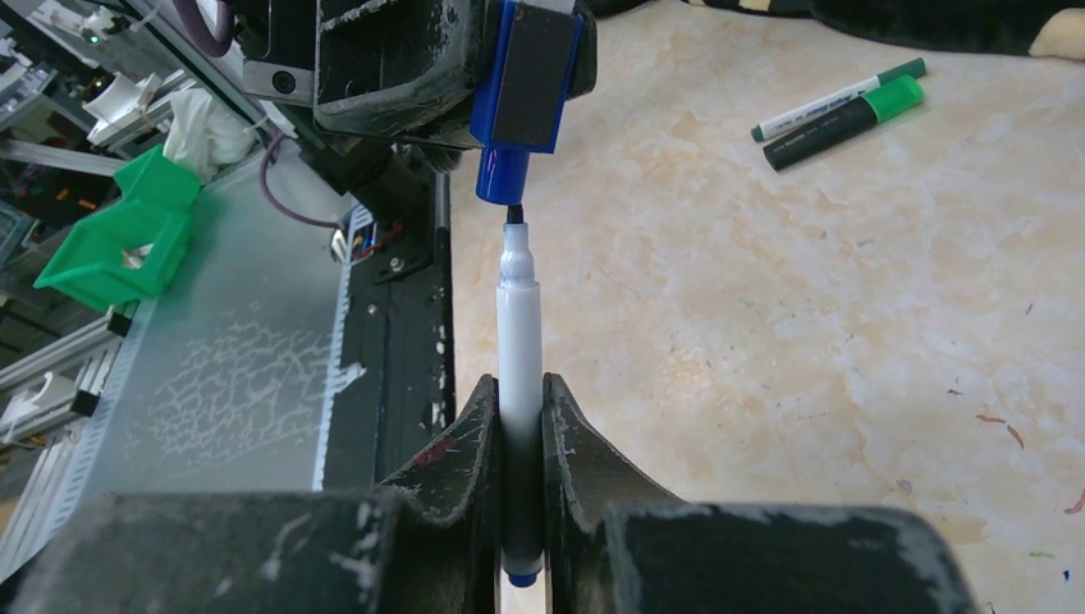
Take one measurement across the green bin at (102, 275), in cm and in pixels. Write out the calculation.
Physical span ≈ 16.4 cm
Opposite edges: (92, 307), (140, 202)
Apparent span = √((140 − 92)² + (307 − 202)²) = 115 px
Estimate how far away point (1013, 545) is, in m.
0.248
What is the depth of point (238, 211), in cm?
78.7
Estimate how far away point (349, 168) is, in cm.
50.2
